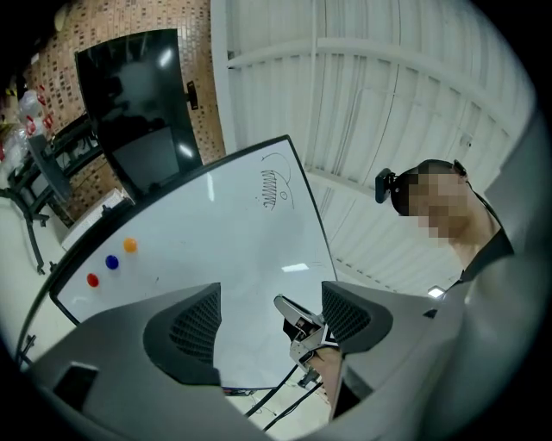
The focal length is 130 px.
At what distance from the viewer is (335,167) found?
1559 mm

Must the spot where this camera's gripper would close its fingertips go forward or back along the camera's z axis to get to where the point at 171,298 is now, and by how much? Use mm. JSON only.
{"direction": "back", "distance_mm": 57}

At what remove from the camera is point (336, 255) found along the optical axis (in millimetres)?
2566

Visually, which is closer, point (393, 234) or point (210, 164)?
point (210, 164)

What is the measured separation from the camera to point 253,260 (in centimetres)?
39.2

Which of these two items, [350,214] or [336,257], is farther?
[336,257]

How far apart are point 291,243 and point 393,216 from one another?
5.241 feet

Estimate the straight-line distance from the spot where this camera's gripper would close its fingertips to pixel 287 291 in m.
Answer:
0.481

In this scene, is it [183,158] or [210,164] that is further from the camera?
[183,158]

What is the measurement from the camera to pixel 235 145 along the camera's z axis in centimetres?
214.1

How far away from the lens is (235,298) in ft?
1.134

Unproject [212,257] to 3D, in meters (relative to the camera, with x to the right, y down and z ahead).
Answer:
(-0.156, 0.099, 0.306)

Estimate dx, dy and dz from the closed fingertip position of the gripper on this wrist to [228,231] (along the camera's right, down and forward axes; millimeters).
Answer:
(-130, -18, 227)

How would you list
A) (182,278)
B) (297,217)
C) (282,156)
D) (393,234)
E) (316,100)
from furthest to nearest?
(393,234), (316,100), (297,217), (282,156), (182,278)

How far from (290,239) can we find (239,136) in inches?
95.72

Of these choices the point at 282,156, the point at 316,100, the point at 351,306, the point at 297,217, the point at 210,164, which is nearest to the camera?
the point at 351,306

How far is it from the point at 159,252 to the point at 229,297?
225 millimetres

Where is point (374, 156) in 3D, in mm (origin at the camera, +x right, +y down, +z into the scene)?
(1139, -702, 1172)

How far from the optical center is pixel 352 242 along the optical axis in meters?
2.112

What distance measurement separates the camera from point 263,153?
417 mm

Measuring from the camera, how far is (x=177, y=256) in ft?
0.814

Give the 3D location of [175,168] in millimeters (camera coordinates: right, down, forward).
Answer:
(-833, -425, 912)

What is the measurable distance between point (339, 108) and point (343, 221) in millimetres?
1604

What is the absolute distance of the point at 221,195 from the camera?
1.060ft

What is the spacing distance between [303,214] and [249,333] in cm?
52.4

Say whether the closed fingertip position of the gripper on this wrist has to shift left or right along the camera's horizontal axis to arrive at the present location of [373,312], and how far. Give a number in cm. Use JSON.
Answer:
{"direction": "right", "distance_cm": 3.7}

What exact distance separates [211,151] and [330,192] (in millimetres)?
1942
